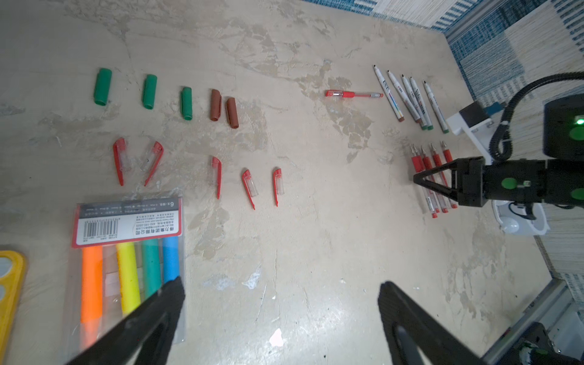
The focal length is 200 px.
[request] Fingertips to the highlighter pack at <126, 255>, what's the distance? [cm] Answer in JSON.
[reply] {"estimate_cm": 18.5}
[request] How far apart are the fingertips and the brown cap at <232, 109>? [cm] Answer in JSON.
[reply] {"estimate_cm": 25.2}
